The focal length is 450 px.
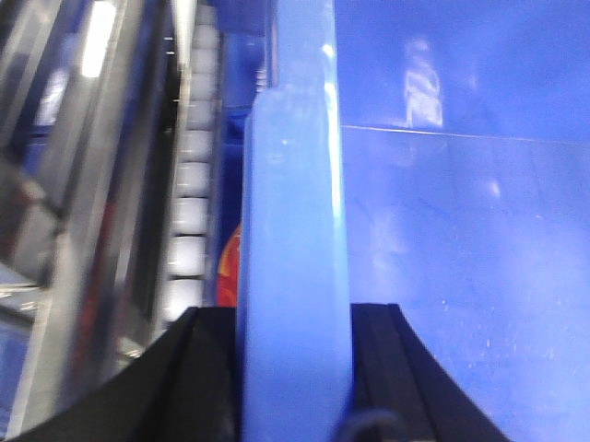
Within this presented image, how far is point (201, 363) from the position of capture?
0.278 feet

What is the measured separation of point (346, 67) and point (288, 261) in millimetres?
230

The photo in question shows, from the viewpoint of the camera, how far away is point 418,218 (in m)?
0.305

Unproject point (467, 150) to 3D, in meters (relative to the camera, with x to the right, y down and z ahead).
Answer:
(0.131, -0.036, 0.328)

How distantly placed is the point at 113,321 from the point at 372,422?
29.8cm

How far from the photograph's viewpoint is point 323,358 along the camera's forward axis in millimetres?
81

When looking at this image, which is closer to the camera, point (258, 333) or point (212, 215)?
point (258, 333)

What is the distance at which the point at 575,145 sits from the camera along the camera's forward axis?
0.336 metres

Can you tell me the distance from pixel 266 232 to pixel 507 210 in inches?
11.02

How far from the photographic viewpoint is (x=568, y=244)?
12.34 inches

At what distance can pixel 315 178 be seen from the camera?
88mm

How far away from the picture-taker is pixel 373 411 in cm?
7.5

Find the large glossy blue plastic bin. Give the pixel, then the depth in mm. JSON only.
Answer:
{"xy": [461, 277], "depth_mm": 295}

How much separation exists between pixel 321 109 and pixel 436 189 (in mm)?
242

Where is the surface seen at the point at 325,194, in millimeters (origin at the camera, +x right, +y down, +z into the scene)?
(8, -1, 88)

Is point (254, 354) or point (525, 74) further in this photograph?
point (525, 74)

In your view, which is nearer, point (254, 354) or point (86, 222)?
point (254, 354)

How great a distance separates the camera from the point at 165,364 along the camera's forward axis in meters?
0.082
